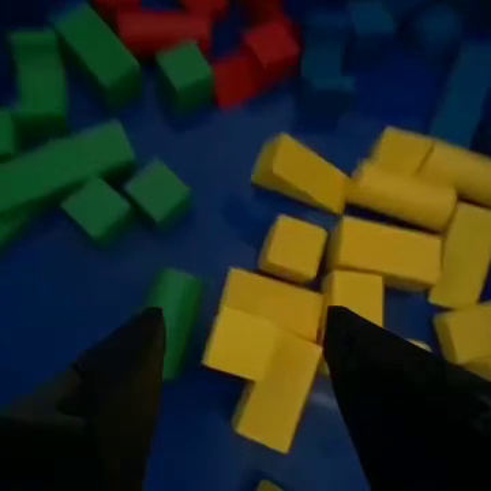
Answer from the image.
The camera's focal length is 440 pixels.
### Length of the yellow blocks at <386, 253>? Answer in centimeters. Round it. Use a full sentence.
Measured end to end, the yellow blocks at <386, 253> is approximately 6 centimeters.

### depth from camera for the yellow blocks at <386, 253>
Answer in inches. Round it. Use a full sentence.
The yellow blocks at <386, 253> is at a depth of 10 inches.

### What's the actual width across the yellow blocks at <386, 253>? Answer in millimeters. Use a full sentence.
The yellow blocks at <386, 253> measures 30 millimeters across.

